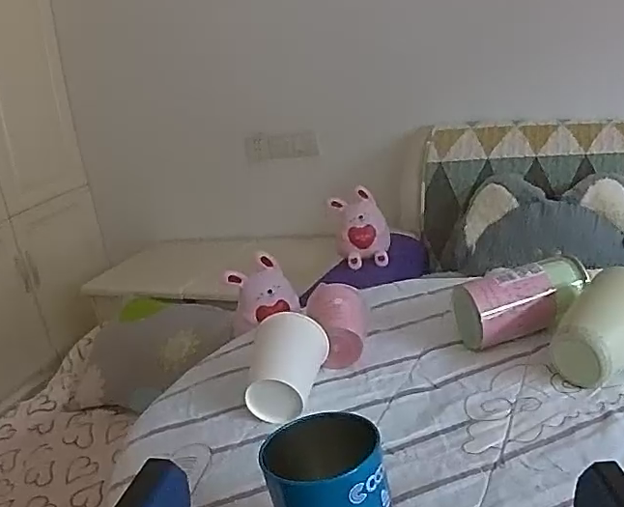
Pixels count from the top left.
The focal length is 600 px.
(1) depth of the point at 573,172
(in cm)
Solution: Around 117.2 centimetres.
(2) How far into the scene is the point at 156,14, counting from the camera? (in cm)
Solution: I'd estimate 184.5 centimetres.
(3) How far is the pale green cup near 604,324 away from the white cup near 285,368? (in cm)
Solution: Somewhere around 27.5 centimetres.
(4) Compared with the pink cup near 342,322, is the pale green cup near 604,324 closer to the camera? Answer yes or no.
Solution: Yes
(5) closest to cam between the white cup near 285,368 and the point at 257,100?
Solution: Going with the white cup near 285,368.
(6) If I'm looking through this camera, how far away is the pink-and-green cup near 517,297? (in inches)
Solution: The pink-and-green cup near 517,297 sits about 21.4 inches away.
